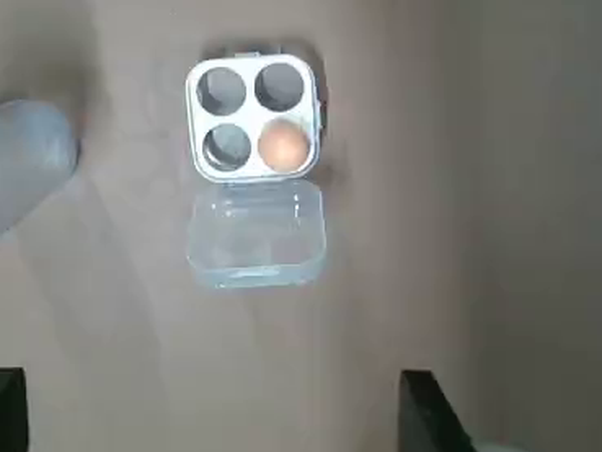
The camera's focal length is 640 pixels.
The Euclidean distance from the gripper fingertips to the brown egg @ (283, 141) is 361 millimeters.
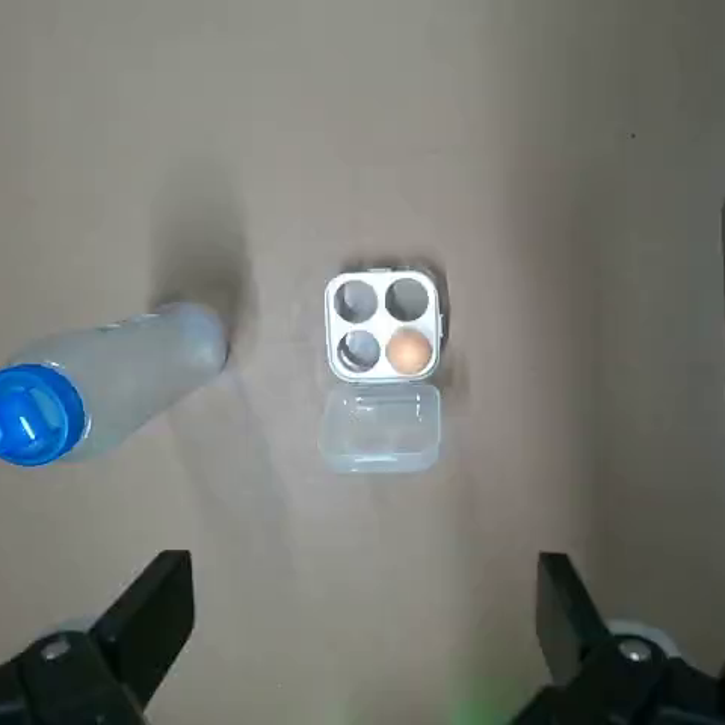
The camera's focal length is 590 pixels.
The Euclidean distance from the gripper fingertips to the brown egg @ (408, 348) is 385 millimeters.
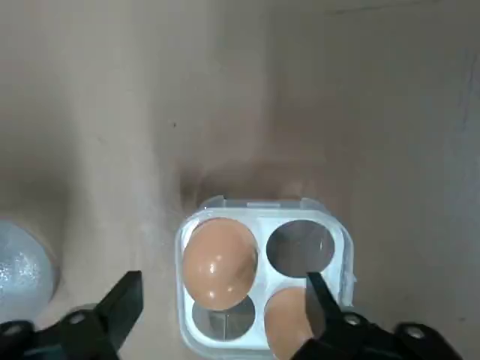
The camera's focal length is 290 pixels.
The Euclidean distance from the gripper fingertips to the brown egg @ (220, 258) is 18 millimeters.
